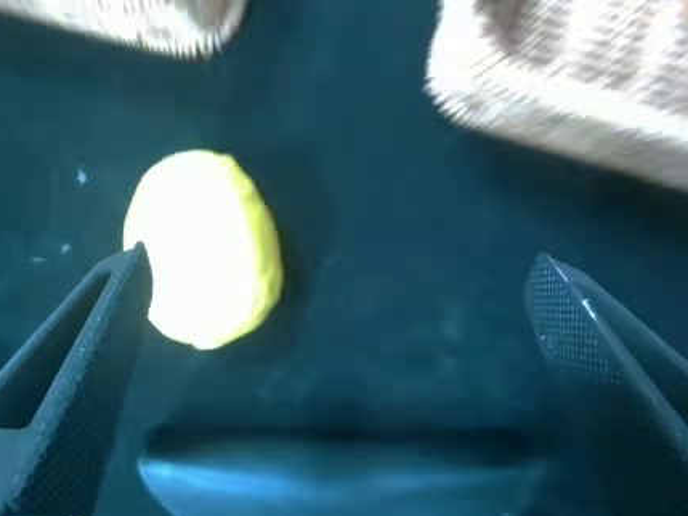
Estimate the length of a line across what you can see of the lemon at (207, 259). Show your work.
Actual size ~ 7.7 cm
Edge pixels: (172, 156), (234, 338)
Size in pixels = sqrt((234 - 172)**2 + (338 - 156)**2) = 192 px
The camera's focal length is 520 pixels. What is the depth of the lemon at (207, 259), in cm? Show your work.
Distance = focal length * actual size / size in pixels = 520 * 7.7 / 192 = 20.9 cm
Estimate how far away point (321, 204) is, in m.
0.24
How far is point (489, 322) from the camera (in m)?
0.24
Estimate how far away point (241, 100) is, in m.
0.24
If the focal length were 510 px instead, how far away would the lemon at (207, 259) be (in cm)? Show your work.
Distance = focal length * actual size / size in pixels = 510 * 7.7 / 192 = 20.5 cm
